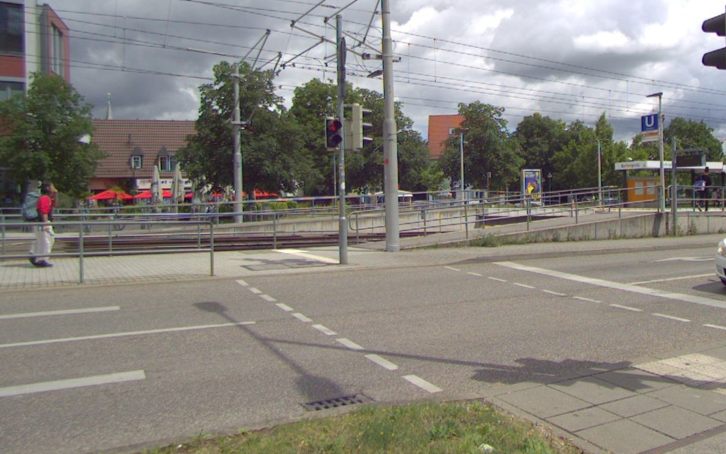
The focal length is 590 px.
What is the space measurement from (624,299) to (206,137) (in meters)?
27.9

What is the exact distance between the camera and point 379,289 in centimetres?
868

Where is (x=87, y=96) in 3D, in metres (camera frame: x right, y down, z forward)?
(-13.53, -6.21, 30.12)

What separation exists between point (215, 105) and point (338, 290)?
2558 centimetres

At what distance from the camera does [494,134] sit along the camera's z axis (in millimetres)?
39144

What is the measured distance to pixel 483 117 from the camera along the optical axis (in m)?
39.8

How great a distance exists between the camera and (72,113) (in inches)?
1169

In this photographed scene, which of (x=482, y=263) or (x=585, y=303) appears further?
(x=482, y=263)

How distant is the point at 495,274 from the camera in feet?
33.9

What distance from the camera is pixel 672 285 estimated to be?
30.2ft

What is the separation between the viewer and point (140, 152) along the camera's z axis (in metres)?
59.2

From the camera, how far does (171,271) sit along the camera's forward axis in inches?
393

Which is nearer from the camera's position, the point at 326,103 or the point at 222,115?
the point at 222,115

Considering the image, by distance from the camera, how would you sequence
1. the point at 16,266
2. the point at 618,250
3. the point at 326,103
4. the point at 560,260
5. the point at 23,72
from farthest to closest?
the point at 326,103 → the point at 23,72 → the point at 618,250 → the point at 560,260 → the point at 16,266

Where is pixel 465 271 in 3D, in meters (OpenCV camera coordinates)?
(1.88, 0.78, 10.69)

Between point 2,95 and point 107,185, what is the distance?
26996 millimetres

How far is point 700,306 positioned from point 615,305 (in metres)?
1.12

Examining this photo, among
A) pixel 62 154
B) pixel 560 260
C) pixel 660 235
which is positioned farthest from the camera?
pixel 62 154

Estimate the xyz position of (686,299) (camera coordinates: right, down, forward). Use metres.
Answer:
(4.50, 0.98, 7.93)

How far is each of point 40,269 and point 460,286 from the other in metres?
6.96

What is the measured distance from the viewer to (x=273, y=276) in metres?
9.91

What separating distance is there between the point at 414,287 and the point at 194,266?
434cm

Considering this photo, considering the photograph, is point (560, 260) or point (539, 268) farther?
point (560, 260)
